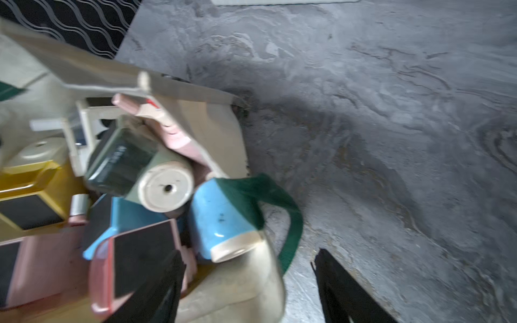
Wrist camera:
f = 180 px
Suppose this picture is shown in an ordinary, unmirrored preview. Does the pink sharpener located at 140,252 appear on the left or right side of the light-blue sharpener located at 221,223?
=> Left
In a left-right flipped copy of this picture, which side would the pink sharpener located at 140,252 be on relative to the light-blue sharpener located at 221,223, left or right?
=> Right
